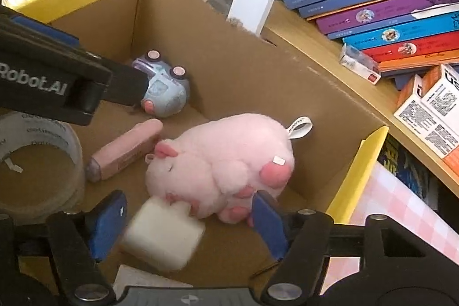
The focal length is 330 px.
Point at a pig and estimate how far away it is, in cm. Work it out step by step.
Position in the image: (224, 164)
Opposite edges: (149, 194), (293, 151)
Size in pixels = √((293 − 149)² + (194 − 151)²) = 150 px
Real size ≈ 10.5 cm
Depth = focal length × real size / size in pixels = 330 × 10.5 / 150 = 23.1 cm
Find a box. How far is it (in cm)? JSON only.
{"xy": [234, 71], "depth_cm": 26.1}
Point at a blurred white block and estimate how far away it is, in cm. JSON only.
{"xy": [163, 234], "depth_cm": 18.8}
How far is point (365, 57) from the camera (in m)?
0.359
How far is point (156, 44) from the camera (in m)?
0.306
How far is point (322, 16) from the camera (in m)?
0.382
